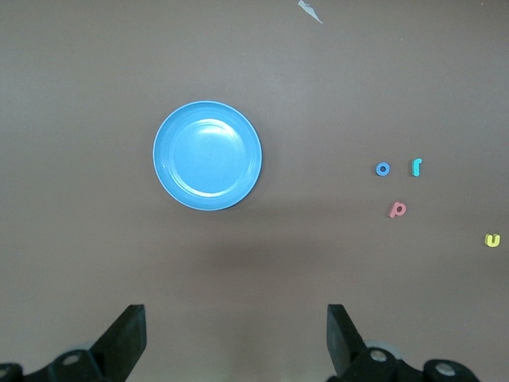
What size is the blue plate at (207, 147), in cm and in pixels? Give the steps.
Actual size ≈ 19.8 cm
Opposite edges: (207, 101), (207, 210)
Apparent size = 210 - 101 = 109 px
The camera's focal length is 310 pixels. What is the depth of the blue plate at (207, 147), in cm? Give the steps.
Distance from the camera = focal length × actual size / apparent size = 310 × 19.8 / 109 = 56.3 cm
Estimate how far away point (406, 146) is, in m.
0.572
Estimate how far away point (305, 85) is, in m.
0.556
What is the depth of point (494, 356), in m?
0.644
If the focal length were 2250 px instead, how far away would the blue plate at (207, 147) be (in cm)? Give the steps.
Distance from the camera = focal length × actual size / apparent size = 2250 × 19.8 / 109 = 408.7 cm
